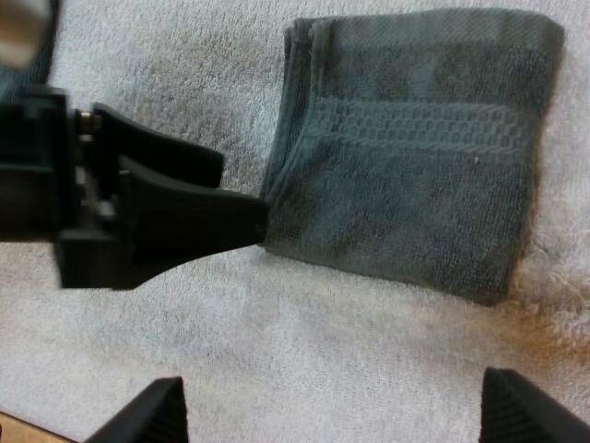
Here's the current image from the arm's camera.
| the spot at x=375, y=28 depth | 33.2 cm. |
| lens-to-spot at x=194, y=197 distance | 23.9 cm. |
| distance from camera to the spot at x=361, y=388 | 33.5 cm. |
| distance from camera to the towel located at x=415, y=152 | 31.8 cm. |
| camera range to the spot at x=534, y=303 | 29.5 cm. |
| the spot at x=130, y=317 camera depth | 40.4 cm. |
